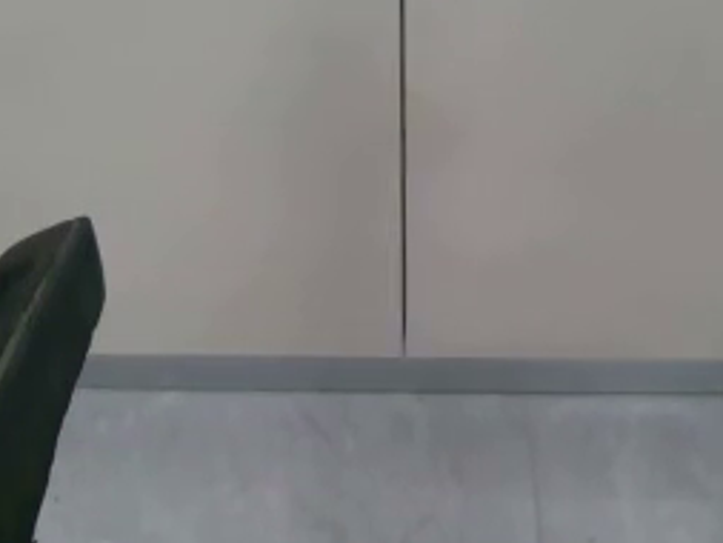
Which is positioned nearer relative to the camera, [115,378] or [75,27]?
[75,27]

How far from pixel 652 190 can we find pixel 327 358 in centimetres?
38.8

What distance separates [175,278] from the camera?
2.747 ft

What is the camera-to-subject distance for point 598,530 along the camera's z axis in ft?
2.911

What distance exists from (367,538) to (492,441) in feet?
0.559

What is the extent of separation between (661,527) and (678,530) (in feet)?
0.053

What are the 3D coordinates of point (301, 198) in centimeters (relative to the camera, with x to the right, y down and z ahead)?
(-4.8, -6.0, 76.8)

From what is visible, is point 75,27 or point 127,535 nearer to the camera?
point 75,27

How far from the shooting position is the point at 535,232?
2.590 feet

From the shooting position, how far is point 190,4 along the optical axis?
648mm

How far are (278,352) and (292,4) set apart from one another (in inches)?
14.49

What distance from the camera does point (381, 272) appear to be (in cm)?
82.8

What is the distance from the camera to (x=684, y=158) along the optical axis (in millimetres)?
727

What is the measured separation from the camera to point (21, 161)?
0.746 metres

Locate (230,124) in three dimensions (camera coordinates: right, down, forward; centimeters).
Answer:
(-10.0, -11.3, 71.9)

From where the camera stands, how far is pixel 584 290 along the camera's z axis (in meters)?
0.835
